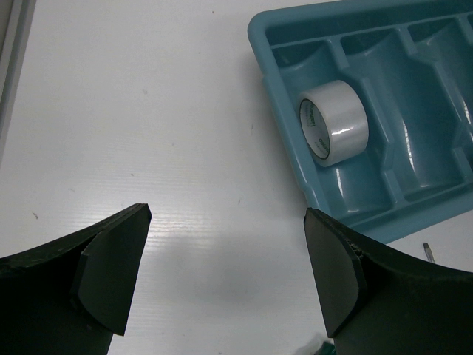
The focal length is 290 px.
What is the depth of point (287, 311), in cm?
36.3
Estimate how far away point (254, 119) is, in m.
0.411
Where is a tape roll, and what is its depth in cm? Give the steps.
Position in the image: (334, 122)
Endpoints: (320, 86), (348, 158)
Span in pixels = √((348 − 320)² + (158 − 86)²) = 77 px
True span ≈ 9.3 cm
Depth = focal length × true span / span in pixels = 290 × 9.3 / 77 = 35.0 cm
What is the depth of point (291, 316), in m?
0.363
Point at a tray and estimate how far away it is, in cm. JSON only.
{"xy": [260, 38], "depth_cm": 33.9}
